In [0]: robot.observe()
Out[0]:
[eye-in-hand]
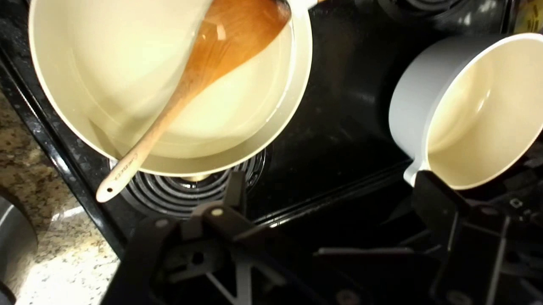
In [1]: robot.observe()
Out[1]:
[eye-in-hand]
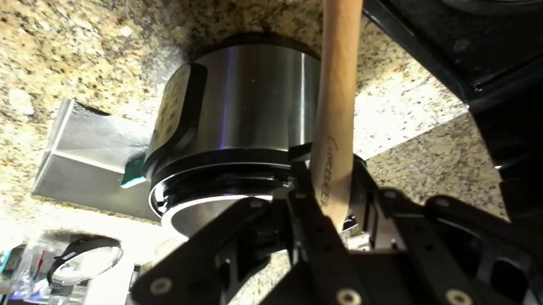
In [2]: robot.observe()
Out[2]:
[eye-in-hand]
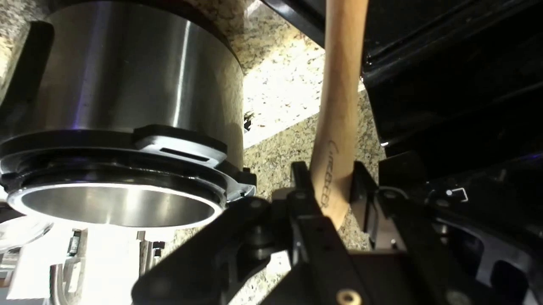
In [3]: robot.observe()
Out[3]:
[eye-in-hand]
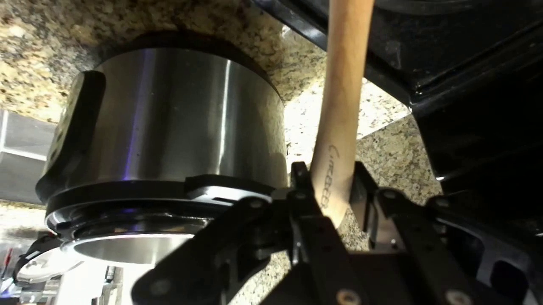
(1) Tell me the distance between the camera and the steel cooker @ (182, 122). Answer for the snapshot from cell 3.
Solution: 10.4 inches
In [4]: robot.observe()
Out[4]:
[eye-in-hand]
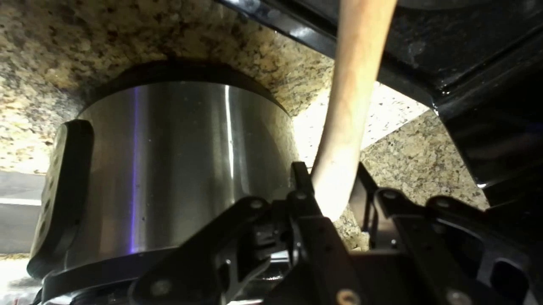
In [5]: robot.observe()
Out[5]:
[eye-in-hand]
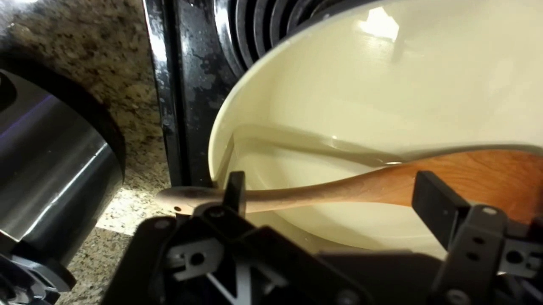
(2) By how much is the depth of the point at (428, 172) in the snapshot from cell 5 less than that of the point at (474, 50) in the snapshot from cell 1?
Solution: 6.9 inches
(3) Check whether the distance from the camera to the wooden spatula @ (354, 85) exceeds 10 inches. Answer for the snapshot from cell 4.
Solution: no
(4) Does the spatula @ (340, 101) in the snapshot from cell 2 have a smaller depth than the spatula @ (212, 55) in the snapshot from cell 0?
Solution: yes
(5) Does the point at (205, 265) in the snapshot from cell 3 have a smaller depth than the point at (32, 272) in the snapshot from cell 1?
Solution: yes
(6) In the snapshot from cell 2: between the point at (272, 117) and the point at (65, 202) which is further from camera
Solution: the point at (272, 117)
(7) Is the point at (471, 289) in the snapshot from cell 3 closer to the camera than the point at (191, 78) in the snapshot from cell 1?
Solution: yes
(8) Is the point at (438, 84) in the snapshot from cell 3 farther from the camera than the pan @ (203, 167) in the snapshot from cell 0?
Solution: no
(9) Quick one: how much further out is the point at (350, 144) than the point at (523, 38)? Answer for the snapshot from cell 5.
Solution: 3.7 inches
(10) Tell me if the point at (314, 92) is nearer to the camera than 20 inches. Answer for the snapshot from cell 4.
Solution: yes
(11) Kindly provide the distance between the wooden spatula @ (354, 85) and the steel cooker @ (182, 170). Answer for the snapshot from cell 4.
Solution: 5.4 inches
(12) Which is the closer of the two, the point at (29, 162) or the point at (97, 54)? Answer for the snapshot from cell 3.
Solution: the point at (97, 54)
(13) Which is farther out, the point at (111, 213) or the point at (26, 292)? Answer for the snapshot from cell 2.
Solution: the point at (26, 292)
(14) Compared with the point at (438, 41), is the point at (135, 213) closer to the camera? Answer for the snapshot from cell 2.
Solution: no
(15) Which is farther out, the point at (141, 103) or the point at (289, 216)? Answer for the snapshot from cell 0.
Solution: the point at (289, 216)
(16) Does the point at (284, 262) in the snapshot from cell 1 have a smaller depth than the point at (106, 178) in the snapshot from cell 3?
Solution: no
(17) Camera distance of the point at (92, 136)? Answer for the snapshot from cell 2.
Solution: 9.1 inches
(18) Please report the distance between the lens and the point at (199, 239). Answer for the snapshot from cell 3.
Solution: 3.9 inches
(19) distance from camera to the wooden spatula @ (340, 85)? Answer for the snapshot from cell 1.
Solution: 6.2 inches
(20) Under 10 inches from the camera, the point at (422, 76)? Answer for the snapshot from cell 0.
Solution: no
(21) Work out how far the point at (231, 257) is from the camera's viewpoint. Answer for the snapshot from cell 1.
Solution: 4.0 inches
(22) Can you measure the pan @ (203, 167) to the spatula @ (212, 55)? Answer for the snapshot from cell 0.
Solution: 5.7 inches
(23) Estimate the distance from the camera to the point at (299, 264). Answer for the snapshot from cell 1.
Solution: 3.6 inches
